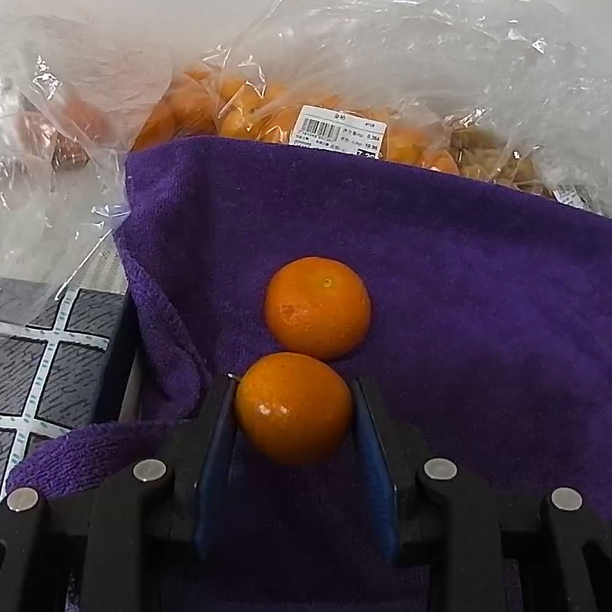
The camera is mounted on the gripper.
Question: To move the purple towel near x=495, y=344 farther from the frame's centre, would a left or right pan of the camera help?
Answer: left

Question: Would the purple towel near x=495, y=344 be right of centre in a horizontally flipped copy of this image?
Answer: no

